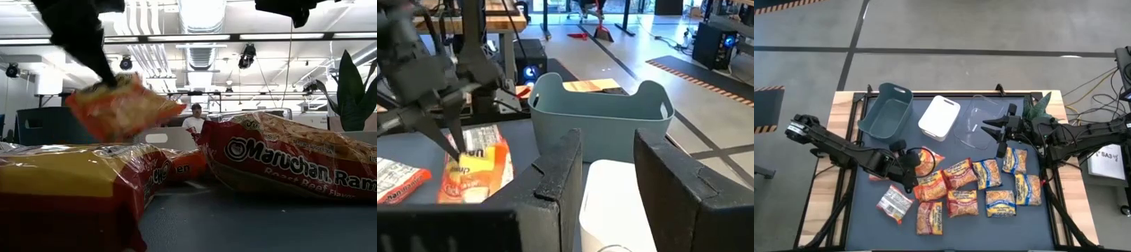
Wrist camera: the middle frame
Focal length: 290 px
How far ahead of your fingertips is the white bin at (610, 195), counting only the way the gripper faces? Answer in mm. 235 mm.
